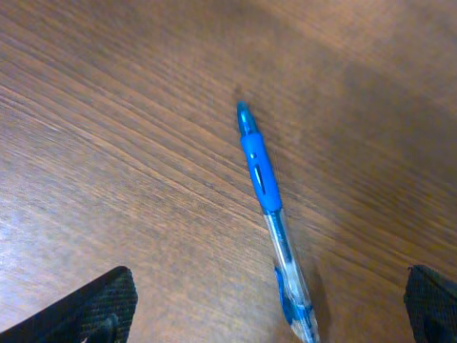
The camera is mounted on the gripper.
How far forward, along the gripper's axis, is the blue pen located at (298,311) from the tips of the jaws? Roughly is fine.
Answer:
2in
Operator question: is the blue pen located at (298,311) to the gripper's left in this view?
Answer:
nope
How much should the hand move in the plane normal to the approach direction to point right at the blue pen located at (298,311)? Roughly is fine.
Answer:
right: 1in, then down: 3in
